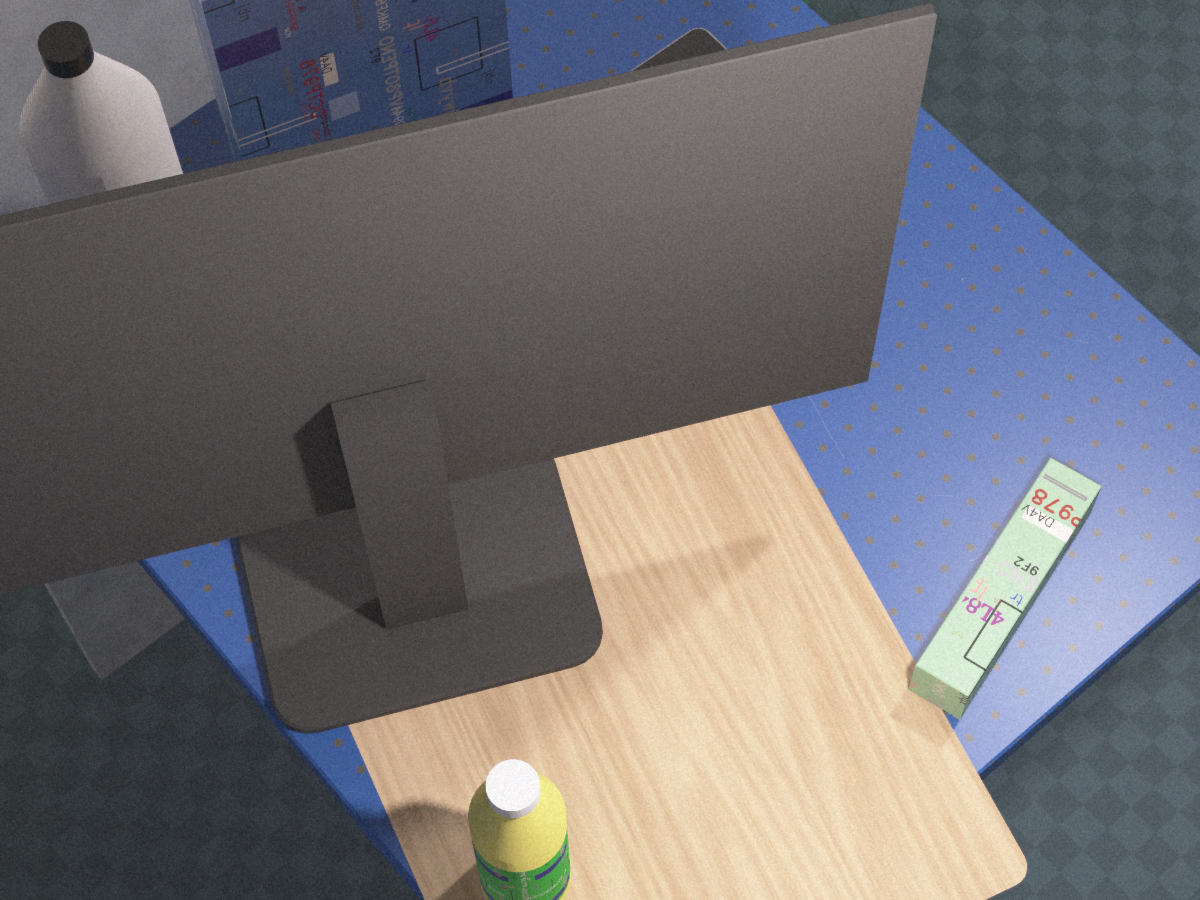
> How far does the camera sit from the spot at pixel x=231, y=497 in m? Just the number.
1.36
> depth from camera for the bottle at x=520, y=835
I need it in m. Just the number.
1.31
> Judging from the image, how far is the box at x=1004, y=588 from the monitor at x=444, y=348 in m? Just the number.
0.43
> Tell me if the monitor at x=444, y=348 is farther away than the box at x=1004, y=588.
Nope
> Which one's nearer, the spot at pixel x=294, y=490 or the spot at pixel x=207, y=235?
spot at pixel x=207, y=235
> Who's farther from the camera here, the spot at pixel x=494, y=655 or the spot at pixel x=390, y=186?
spot at pixel x=494, y=655
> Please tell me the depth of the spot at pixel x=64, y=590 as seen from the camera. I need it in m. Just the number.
2.26
